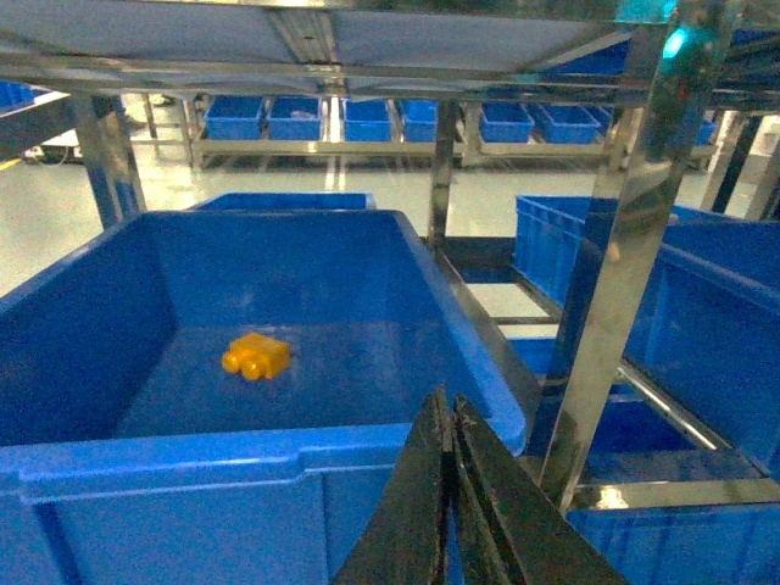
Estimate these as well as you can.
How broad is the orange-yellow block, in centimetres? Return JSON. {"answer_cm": 7.3}
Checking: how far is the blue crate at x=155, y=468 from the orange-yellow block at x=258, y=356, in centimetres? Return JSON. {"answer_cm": 37.2}
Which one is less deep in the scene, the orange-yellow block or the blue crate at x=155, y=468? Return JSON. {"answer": "blue crate"}
